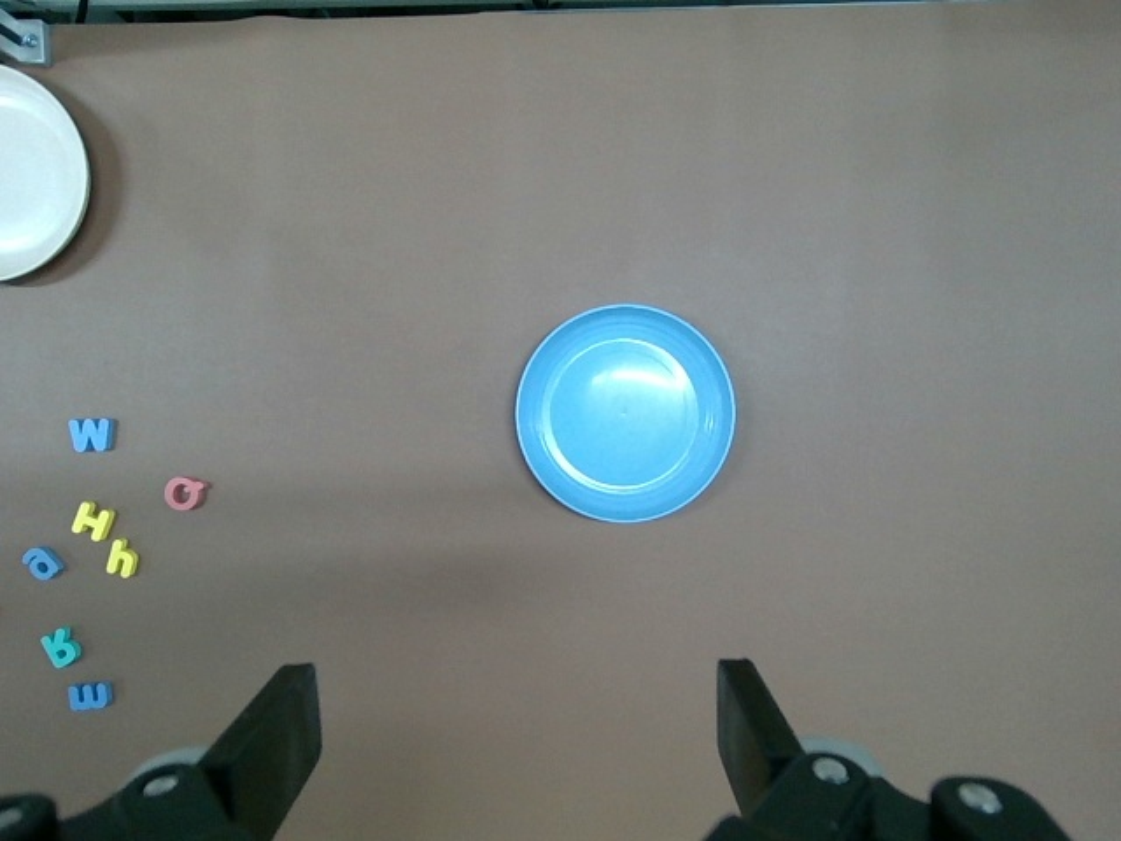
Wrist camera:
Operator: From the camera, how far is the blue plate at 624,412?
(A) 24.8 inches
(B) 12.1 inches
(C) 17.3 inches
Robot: A
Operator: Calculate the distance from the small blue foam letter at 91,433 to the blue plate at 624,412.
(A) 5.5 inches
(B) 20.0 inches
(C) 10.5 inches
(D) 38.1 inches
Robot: B
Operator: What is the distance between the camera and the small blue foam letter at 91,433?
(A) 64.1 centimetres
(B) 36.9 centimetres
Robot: A
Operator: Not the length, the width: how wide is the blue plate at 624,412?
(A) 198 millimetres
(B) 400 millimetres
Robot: A
